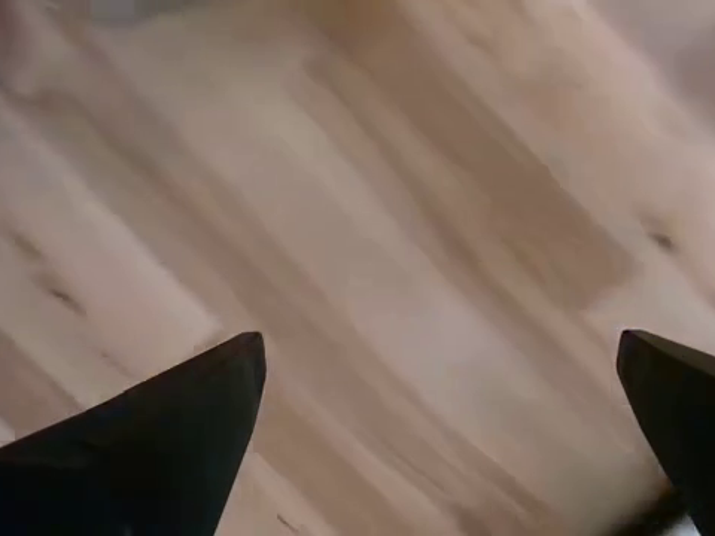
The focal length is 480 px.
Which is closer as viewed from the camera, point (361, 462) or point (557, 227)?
point (557, 227)

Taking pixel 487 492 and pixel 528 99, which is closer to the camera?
pixel 528 99

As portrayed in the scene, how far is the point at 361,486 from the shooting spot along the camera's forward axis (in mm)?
244

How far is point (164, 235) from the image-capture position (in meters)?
0.248

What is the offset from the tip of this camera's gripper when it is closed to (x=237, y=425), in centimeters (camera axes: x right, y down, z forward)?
(-4.4, 1.1, -1.3)

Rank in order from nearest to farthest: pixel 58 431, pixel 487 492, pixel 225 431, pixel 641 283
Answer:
1. pixel 58 431
2. pixel 225 431
3. pixel 641 283
4. pixel 487 492

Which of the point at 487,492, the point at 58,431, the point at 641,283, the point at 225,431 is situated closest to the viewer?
the point at 58,431

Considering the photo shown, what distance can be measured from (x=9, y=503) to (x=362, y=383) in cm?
19.5

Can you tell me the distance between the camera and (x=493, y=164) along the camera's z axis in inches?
8.36

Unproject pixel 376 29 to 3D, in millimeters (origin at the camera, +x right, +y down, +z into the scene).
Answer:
(9, -106, 215)

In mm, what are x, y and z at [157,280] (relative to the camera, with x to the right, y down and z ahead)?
(-99, 6, 252)

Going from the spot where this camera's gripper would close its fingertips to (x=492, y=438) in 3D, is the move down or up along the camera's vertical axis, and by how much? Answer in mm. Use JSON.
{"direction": "down", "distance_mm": 63}

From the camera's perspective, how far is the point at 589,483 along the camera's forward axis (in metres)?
0.221

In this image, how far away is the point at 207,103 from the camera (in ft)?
0.771

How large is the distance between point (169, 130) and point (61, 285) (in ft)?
0.326

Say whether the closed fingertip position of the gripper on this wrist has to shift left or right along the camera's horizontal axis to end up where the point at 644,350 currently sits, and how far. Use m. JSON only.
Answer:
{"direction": "right", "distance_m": 0.037}

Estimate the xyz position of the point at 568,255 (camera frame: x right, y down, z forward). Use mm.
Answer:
(95, -6, 210)

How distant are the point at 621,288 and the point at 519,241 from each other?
0.166 ft

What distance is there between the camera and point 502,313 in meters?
0.220

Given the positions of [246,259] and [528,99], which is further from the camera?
[246,259]

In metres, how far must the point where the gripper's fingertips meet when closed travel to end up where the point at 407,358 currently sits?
0.126

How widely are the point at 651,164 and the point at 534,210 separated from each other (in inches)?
2.11

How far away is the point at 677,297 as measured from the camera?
203mm

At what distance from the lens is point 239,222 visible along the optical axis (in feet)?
0.786

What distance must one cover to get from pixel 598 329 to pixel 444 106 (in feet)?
0.404

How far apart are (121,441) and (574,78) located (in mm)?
212

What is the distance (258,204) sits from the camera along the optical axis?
23.6 centimetres
